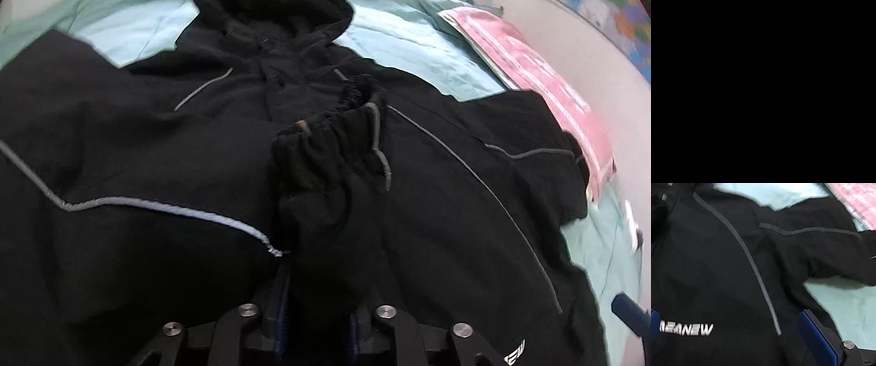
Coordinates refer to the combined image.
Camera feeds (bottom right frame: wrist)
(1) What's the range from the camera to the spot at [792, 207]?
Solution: 35cm
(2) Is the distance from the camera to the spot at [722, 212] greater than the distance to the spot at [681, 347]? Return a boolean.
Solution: true
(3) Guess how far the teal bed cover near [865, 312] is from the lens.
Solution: 24cm
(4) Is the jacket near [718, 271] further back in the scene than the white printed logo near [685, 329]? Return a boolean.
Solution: true
